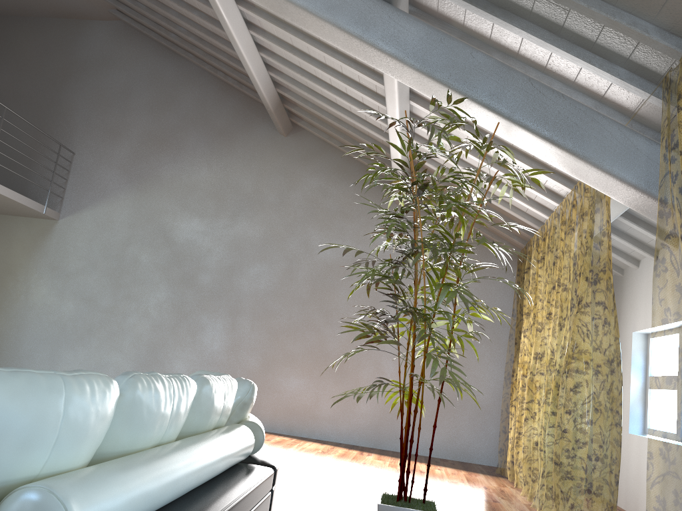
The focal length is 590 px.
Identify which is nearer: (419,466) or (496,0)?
(496,0)

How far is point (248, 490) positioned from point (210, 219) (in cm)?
700

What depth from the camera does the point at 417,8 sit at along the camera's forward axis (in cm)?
412

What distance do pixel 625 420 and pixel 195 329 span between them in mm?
5336

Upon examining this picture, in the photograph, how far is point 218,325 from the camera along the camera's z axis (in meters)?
8.05

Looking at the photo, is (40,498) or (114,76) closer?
(40,498)

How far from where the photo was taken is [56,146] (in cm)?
894

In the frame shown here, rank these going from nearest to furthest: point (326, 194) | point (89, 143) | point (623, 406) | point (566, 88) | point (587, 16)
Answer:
1. point (587, 16)
2. point (566, 88)
3. point (623, 406)
4. point (326, 194)
5. point (89, 143)

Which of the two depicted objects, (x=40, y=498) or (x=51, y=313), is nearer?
(x=40, y=498)

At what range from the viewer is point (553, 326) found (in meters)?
19.4

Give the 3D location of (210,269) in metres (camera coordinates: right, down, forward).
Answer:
(-1.82, 0.20, 8.24)

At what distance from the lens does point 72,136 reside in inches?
352

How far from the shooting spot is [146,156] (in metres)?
8.72

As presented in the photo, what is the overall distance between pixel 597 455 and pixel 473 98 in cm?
1277

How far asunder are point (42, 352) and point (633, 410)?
7.43 m

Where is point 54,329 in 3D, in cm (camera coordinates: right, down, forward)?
(-404, 105, 832)

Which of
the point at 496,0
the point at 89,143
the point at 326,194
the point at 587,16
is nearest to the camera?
the point at 587,16

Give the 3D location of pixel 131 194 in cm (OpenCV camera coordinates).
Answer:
(-306, -89, 862)

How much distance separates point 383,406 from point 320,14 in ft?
17.0

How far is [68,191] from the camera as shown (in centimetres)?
875

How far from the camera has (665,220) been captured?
866cm

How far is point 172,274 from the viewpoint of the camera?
8.28 m

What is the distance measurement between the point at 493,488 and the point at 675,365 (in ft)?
16.7
